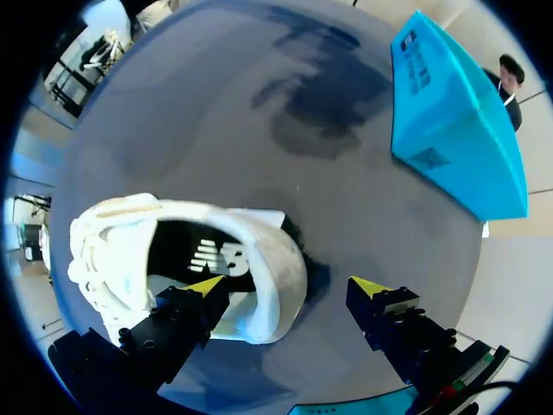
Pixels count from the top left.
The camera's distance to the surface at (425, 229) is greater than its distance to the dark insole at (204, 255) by 73 millimeters.
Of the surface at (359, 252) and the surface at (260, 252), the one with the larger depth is the surface at (359, 252).
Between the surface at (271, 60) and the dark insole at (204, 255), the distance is 269 millimeters.
